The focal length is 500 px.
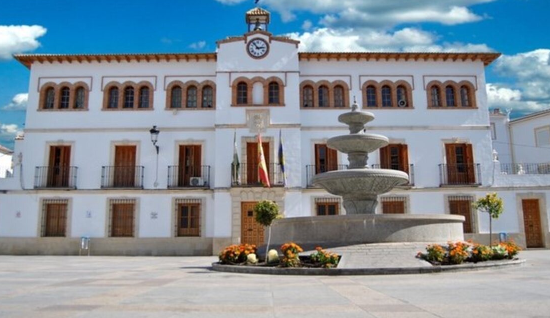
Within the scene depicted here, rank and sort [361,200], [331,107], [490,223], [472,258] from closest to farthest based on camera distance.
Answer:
[472,258]
[361,200]
[490,223]
[331,107]

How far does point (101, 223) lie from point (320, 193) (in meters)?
10.6

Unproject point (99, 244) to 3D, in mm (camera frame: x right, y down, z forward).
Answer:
(-8331, 4075, 23867)

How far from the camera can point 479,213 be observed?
80.1 ft

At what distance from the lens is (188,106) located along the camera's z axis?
25.3 meters

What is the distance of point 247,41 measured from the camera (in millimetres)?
24964

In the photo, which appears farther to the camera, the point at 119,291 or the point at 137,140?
the point at 137,140

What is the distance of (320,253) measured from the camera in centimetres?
1170

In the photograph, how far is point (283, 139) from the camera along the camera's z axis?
2419cm

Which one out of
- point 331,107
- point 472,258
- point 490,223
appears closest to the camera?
point 472,258

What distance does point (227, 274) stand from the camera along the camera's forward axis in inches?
469

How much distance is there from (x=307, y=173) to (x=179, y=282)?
14.9m

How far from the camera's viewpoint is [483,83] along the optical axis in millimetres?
26014

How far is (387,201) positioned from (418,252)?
1271 cm

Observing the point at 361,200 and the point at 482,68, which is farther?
the point at 482,68

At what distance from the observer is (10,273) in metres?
12.3

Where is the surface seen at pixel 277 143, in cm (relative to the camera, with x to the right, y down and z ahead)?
(13, -75, 2414)

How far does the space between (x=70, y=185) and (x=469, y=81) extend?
20.7 metres

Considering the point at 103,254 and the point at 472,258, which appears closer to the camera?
the point at 472,258

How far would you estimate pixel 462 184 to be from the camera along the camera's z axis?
24480 mm

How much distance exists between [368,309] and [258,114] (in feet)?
61.3

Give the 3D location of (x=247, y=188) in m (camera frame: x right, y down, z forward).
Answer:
(-1.29, 1.37, 23.35)

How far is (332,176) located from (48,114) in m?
17.2
